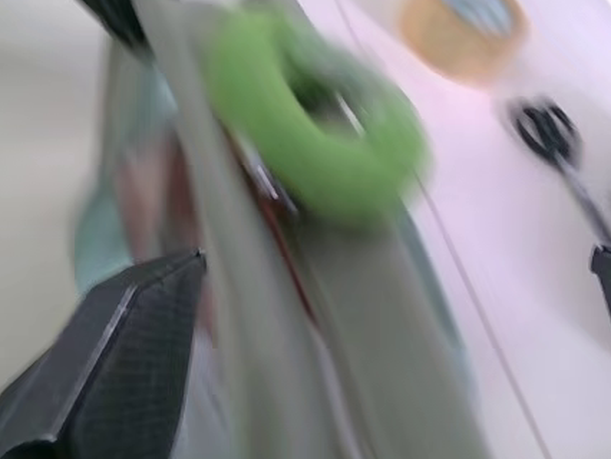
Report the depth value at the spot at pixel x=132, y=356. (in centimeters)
approx. 7 centimeters
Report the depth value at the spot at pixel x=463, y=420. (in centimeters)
approx. 14 centimeters
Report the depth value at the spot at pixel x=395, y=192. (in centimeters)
approx. 16 centimeters
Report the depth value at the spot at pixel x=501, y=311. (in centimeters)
approx. 36 centimeters
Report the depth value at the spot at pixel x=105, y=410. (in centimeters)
approx. 7 centimeters
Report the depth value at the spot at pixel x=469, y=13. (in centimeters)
approx. 49 centimeters
